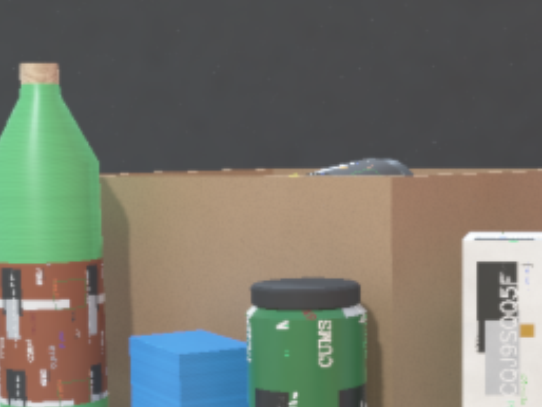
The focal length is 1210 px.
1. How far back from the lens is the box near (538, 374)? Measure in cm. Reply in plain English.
Approximately 76.5cm.
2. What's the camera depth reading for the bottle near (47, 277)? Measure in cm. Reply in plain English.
About 96.1cm from the camera.
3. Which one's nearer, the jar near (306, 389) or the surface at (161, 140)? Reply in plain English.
The jar near (306, 389) is in front.
